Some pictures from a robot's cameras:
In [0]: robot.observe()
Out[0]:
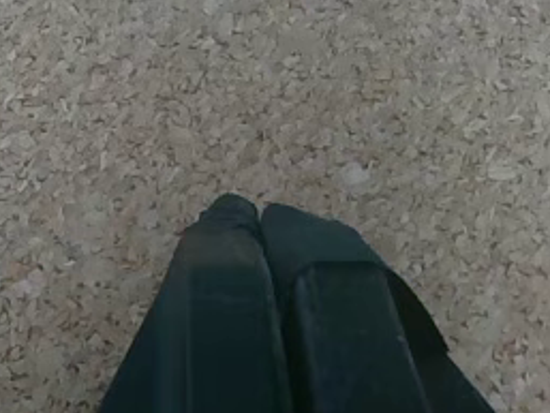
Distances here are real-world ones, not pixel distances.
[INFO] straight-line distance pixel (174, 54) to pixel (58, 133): 0.020 m.
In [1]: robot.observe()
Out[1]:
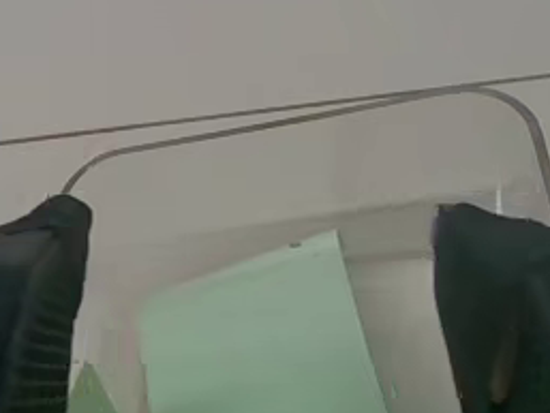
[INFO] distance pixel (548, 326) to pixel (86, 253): 0.051 m.
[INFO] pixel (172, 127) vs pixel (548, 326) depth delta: 0.192 m.
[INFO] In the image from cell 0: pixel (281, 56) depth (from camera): 0.119 m.
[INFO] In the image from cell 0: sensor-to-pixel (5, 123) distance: 0.112 m.
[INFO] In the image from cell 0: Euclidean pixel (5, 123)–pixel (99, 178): 0.016 m.
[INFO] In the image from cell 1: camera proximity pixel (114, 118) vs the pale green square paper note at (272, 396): The pale green square paper note at (272, 396).
